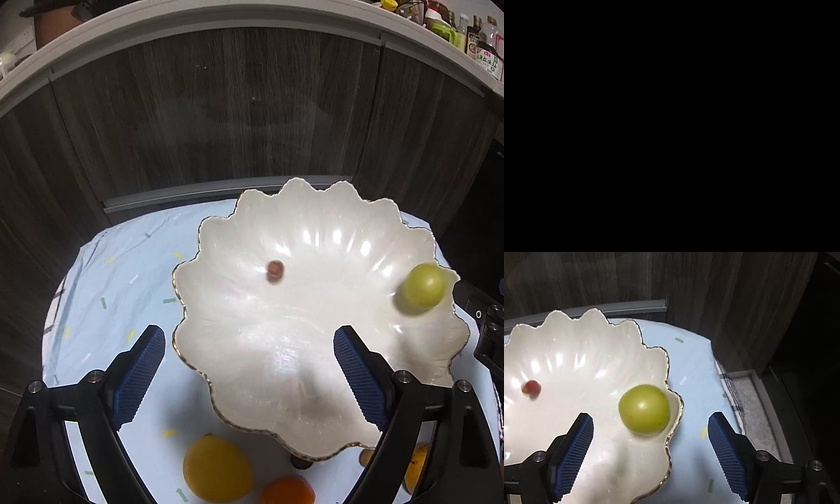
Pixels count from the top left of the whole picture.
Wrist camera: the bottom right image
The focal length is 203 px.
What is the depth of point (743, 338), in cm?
62.2
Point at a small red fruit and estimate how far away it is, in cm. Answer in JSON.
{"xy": [531, 387], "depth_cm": 24.3}
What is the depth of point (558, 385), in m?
0.262
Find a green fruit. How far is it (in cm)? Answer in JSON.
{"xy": [644, 409], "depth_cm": 17.4}
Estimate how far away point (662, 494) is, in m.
0.176
